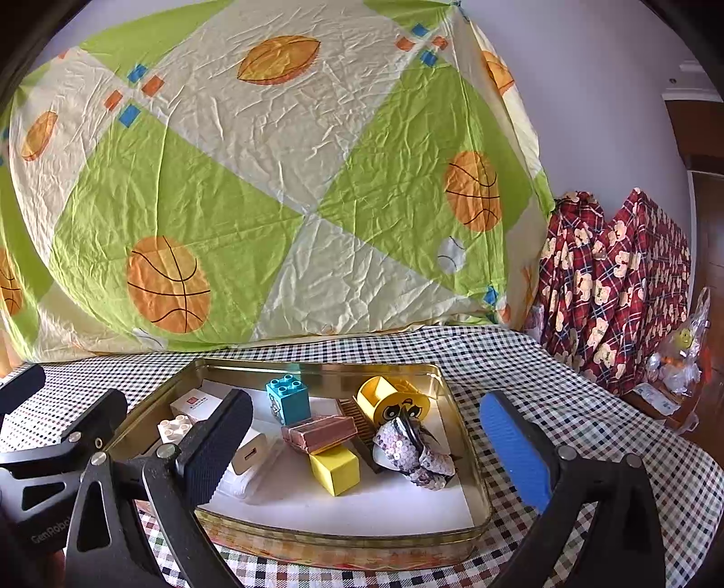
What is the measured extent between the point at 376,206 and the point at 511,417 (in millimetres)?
400

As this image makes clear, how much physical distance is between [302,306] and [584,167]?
85.5cm

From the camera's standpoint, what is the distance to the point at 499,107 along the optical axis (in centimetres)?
44.4

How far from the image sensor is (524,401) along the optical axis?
27.3 cm

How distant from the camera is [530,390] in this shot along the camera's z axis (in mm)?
299

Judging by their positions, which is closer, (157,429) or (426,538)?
(426,538)

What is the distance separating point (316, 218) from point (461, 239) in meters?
0.262

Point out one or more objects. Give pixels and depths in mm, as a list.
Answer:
- gold tin [470, 448]: 170 mm
- blue brick [288, 399]: 248 mm
- copper-coloured box [321, 433]: 183 mm
- white studded brick [173, 429]: 177 mm
- checkered tabletop [565, 406]: 251 mm
- white charger [247, 455]: 176 mm

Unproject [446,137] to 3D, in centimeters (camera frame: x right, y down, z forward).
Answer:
(15.0, -32.1, 42.6)

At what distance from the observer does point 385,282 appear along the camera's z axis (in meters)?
0.461

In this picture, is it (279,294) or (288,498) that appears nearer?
(288,498)

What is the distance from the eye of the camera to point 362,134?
1.270ft

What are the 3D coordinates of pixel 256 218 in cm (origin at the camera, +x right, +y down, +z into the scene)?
(-16.1, -13.8, 37.6)

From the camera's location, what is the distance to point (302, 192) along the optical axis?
386 millimetres

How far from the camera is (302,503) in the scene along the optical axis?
166mm

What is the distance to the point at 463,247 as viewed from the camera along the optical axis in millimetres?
484

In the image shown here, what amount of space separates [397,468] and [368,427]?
0.064 meters

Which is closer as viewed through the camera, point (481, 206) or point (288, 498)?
point (288, 498)
